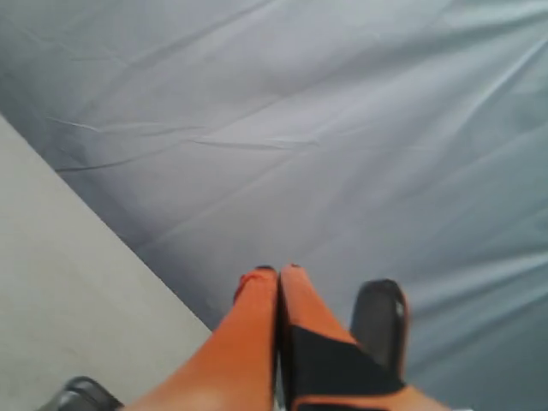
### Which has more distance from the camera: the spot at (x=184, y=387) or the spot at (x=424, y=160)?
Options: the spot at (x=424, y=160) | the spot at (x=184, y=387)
the spot at (x=424, y=160)

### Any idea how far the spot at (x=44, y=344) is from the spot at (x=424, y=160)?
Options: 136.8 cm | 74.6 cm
74.6 cm

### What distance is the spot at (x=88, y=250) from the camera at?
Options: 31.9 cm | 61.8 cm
61.8 cm

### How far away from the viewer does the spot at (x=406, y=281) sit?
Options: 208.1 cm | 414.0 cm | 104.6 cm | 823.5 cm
104.6 cm

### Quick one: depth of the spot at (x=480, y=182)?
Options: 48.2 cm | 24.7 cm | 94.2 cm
94.2 cm

